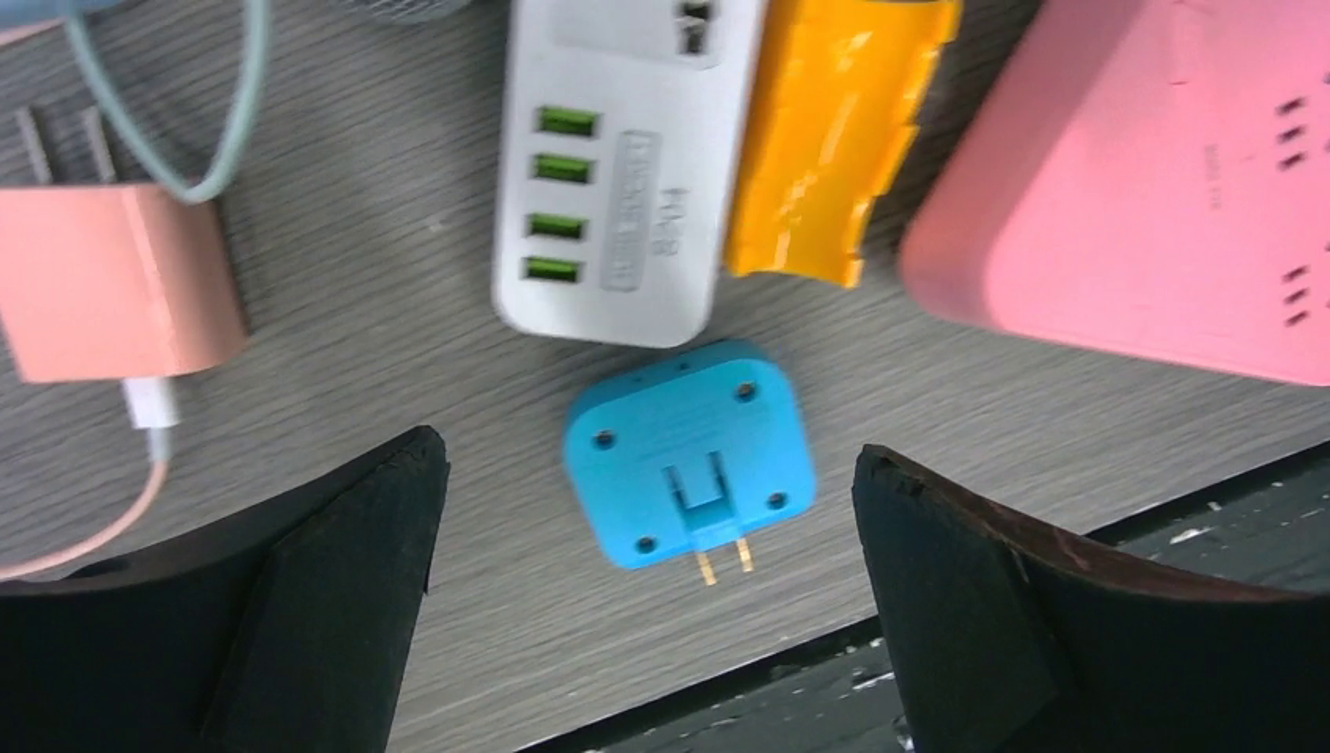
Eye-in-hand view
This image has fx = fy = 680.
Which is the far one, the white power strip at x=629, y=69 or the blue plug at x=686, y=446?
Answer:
The blue plug.
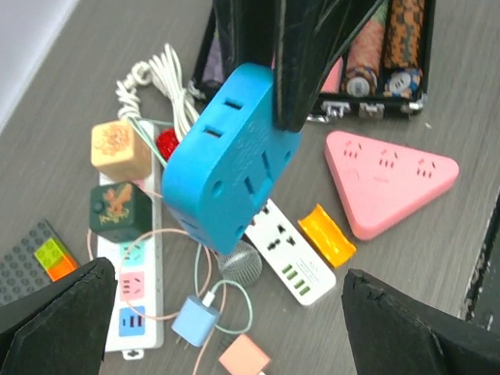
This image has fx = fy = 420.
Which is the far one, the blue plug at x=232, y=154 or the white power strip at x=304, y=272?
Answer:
The white power strip.
